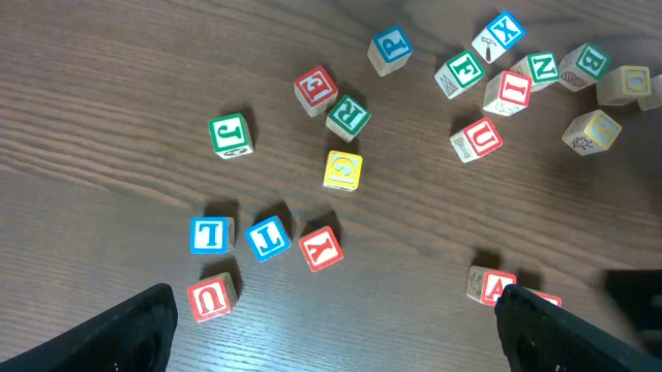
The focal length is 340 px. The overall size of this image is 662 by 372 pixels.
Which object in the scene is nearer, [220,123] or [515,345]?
[515,345]

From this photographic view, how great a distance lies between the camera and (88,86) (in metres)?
0.314

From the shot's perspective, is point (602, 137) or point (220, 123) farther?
point (602, 137)

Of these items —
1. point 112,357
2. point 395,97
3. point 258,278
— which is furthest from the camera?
point 395,97

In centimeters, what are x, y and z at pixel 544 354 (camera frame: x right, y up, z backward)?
(4.5, -3.6, -7.2)

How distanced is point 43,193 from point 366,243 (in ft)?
0.980

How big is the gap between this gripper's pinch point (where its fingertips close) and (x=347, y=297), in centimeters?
23.0

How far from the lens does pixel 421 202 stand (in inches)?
12.91

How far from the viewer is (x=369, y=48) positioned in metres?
0.323

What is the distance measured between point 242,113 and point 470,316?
294 millimetres

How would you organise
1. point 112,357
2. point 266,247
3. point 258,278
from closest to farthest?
point 112,357, point 266,247, point 258,278

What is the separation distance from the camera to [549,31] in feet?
1.169

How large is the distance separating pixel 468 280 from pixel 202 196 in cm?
26.6

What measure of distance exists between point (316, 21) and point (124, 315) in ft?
1.077

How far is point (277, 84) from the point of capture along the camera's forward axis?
32.8 centimetres

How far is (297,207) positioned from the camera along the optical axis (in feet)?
1.044

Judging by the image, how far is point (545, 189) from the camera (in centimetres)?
33.9

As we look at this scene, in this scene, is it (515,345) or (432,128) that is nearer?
(515,345)

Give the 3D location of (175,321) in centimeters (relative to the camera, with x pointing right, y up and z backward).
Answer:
(-4.7, -4.0, -9.9)

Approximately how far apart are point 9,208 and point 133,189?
0.108 metres

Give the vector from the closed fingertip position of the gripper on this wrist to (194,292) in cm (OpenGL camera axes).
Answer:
(-11.3, -5.4, -18.0)

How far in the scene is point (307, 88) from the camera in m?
0.299

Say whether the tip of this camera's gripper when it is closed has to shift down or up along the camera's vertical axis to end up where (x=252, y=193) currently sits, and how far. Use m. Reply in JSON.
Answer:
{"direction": "up", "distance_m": 0.027}

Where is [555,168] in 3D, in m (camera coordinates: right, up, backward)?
(0.229, 0.018, -0.342)

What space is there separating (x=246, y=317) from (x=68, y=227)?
0.180 meters

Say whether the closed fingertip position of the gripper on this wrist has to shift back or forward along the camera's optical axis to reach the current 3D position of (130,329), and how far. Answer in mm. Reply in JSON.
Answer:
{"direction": "back", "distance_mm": 18}

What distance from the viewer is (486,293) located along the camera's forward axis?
29.5cm
